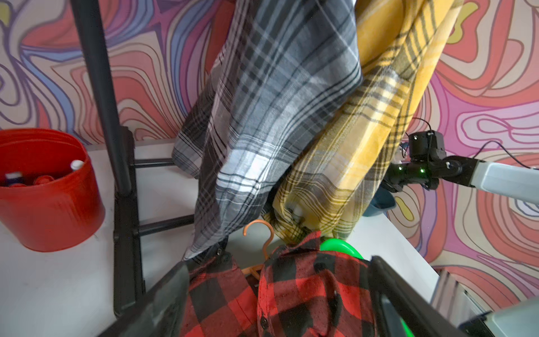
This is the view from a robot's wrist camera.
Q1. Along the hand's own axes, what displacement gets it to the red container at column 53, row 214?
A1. left 295 millimeters; down 82 millimeters; forward 138 millimeters

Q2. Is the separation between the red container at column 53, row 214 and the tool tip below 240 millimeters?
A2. no

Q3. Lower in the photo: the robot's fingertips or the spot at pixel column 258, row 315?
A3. the spot at pixel column 258, row 315

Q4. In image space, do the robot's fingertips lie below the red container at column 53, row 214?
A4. yes

